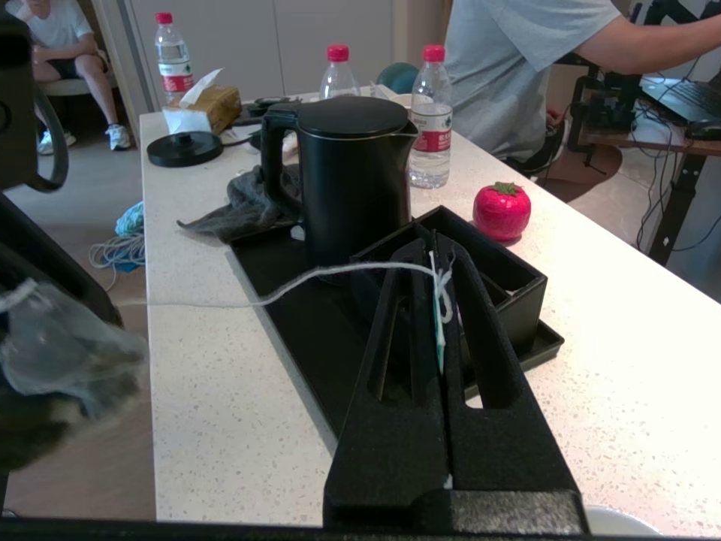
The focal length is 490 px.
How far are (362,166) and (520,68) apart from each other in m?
0.82

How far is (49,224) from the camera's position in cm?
255.0

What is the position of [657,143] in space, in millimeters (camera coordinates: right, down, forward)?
(667, -287, 1043)

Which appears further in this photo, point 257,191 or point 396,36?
point 396,36

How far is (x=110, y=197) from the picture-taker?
2.75 meters

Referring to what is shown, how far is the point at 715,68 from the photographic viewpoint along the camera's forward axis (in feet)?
4.77

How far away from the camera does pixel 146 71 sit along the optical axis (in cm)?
205.6

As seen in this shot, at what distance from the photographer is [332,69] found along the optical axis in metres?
0.72

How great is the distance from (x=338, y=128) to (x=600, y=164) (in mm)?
1093

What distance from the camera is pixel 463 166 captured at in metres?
0.85

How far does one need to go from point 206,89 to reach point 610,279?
2.751 ft

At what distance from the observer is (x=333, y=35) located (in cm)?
213.6

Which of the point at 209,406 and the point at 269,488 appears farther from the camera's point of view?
the point at 209,406

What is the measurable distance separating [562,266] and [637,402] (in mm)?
211

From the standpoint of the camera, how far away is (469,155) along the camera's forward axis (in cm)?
88.4

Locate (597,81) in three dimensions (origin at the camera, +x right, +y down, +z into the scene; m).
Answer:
(0.642, -0.512, 1.268)

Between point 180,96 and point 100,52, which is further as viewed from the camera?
point 100,52

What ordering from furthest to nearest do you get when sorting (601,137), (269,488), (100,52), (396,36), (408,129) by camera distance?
(100,52) → (396,36) → (601,137) → (408,129) → (269,488)

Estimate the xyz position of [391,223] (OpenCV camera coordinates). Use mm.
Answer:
(35, -53, 544)

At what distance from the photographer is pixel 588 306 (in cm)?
52.5

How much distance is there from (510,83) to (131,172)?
2.57 m

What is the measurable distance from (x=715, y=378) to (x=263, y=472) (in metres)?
0.42

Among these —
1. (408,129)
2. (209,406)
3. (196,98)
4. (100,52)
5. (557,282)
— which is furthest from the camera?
(100,52)
